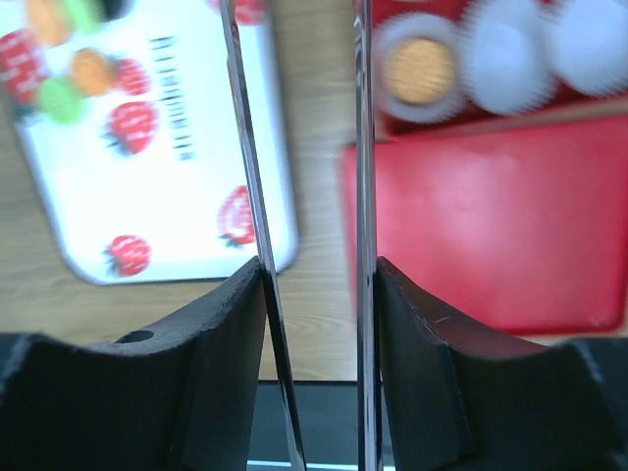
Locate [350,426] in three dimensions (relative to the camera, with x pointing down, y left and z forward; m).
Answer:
(0.229, -0.039, 0.464)

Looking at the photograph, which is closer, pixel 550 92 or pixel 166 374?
pixel 166 374

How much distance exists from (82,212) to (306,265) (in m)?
0.247

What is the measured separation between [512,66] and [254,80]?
20.3 cm

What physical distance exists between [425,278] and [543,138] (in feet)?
0.519

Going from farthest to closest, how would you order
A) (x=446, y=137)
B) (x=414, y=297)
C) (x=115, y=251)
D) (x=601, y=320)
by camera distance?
(x=115, y=251) → (x=601, y=320) → (x=446, y=137) → (x=414, y=297)

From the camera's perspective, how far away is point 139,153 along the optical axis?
1.221 feet

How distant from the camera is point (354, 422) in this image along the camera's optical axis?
1.515ft

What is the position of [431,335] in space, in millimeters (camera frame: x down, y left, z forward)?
(18, -21, 70)

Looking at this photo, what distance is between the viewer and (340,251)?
38.2cm

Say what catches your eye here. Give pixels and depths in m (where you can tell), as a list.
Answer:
- red lid (491, 226): 0.347 m
- tan cookie (420, 71): 0.293 m
- strawberry-print tray (186, 196): 0.381 m
- counter (128, 324)

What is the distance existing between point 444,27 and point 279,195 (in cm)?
19.2

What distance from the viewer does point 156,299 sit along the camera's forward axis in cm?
44.2

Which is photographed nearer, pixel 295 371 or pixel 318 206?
pixel 318 206

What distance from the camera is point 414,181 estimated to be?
34.2 centimetres

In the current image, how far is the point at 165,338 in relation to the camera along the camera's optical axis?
0.072m

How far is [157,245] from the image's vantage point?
408 mm

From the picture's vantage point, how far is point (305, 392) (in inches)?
17.93
